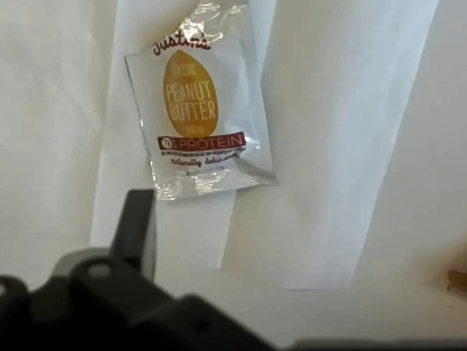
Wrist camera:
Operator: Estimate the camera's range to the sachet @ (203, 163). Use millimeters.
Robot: About 327 mm.
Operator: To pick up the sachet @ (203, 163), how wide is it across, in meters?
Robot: About 0.071 m.
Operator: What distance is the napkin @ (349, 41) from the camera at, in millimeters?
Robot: About 301 mm.
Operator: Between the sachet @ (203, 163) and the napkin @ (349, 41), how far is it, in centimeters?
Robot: About 10.0 cm.
